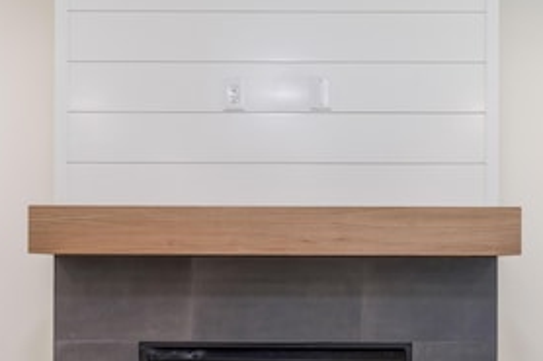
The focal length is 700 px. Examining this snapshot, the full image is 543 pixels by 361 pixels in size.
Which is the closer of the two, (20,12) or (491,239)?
(491,239)

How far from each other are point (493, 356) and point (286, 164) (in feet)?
2.89

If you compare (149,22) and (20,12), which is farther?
(20,12)

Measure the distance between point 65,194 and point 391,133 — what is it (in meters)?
1.04

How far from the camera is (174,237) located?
2.05 m

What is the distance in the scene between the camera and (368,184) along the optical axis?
223 centimetres

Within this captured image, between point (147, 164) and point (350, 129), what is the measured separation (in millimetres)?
650

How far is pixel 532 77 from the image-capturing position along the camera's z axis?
2980 mm

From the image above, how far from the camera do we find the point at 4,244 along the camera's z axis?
293cm

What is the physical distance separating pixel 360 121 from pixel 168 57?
637 millimetres

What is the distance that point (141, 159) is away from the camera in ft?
7.37

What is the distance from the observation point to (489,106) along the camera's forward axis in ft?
7.35

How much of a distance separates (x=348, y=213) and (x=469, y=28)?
73 cm

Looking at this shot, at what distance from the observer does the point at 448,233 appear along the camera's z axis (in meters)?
2.05

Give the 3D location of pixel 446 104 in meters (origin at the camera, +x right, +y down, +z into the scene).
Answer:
(0.55, -0.23, 2.25)

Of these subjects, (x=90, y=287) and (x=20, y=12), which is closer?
(x=90, y=287)

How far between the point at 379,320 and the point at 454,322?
0.23 metres

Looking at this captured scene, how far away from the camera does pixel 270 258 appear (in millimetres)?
2186

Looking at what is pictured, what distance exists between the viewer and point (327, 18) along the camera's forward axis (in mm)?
2300

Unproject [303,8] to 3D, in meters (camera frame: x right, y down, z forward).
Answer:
(0.10, -0.53, 2.30)

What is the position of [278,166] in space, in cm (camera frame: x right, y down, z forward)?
(2, -4, 224)
